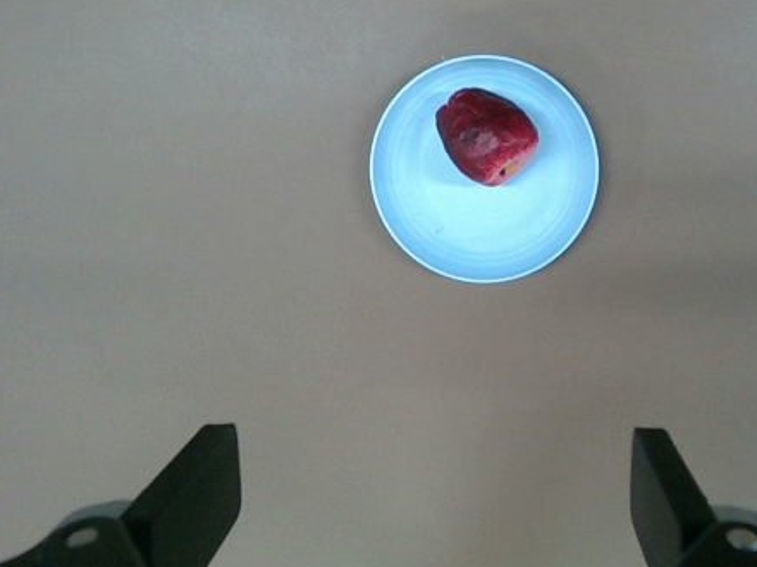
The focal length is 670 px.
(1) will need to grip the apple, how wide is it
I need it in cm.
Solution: 8.2
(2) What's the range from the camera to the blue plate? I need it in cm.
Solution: 60.6
